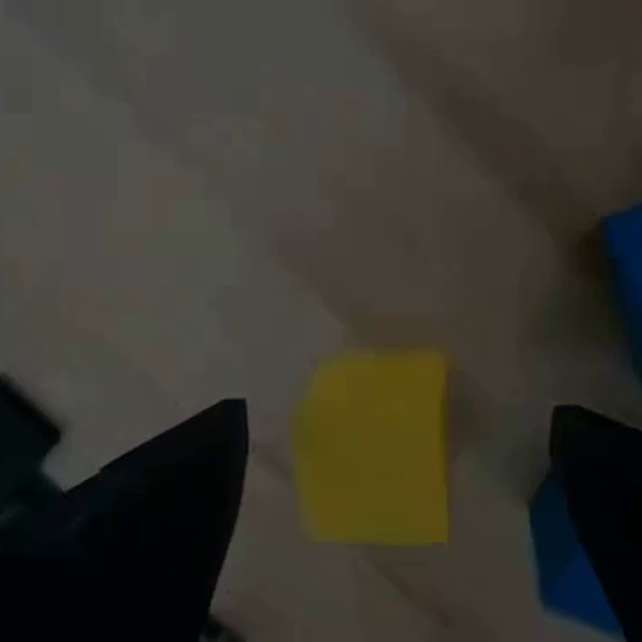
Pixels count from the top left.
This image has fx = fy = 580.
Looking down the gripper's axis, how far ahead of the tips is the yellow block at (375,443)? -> 0.2 in.
